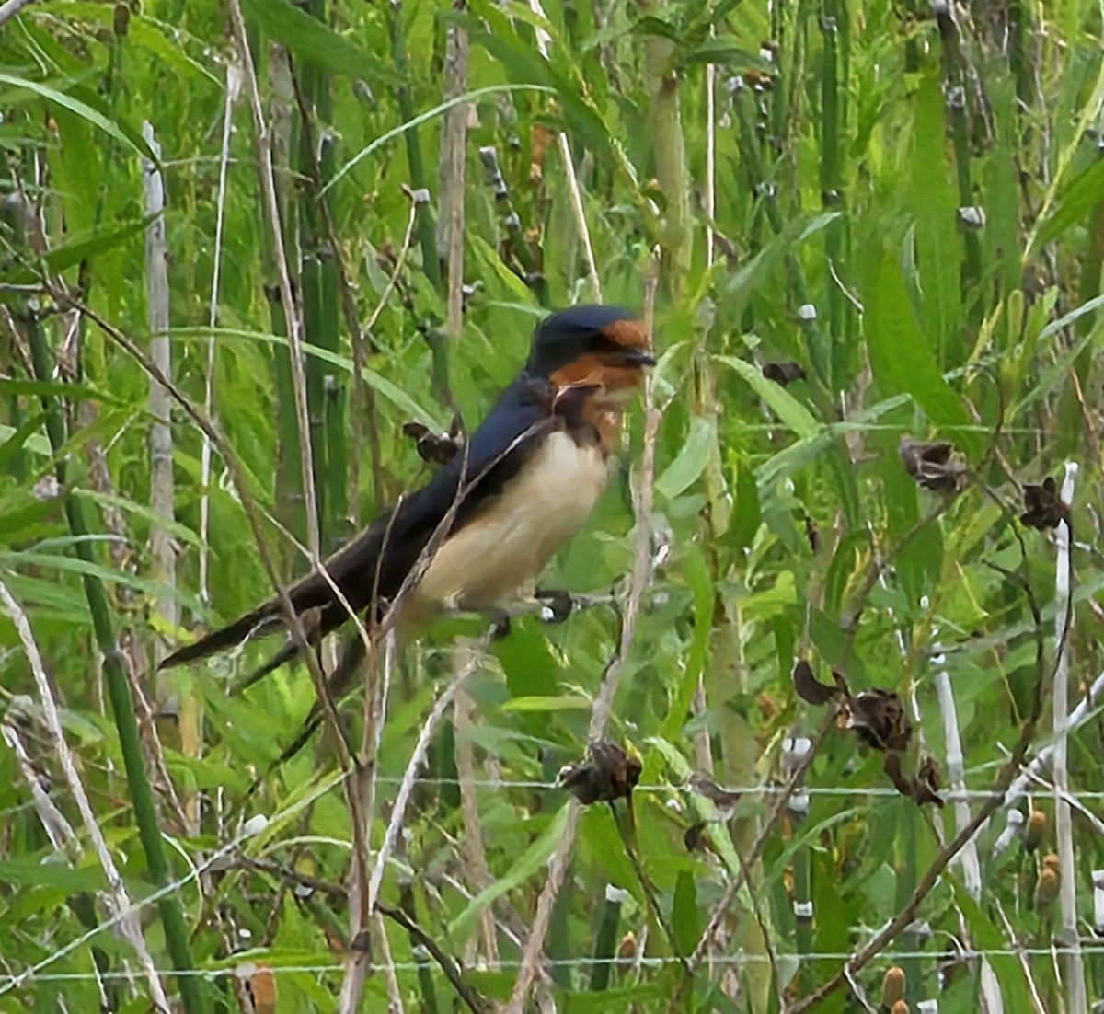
<question>So how far away from us is the barn swallow in this picture?</question>
<answer>80 centimeters.</answer>
